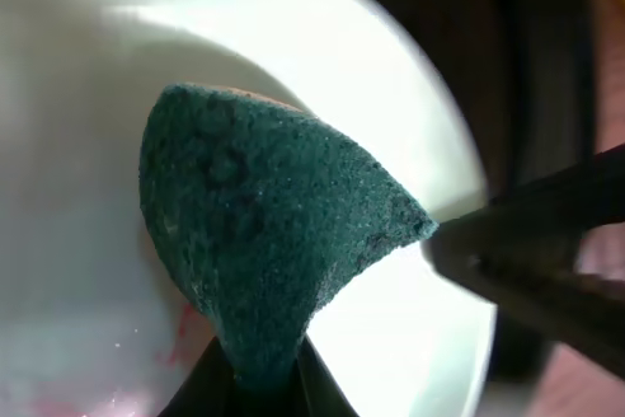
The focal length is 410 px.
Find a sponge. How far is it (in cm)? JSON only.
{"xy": [257, 216], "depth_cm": 7.7}
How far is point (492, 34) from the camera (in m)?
0.173
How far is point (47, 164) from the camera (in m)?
0.102
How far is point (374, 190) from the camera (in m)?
0.086
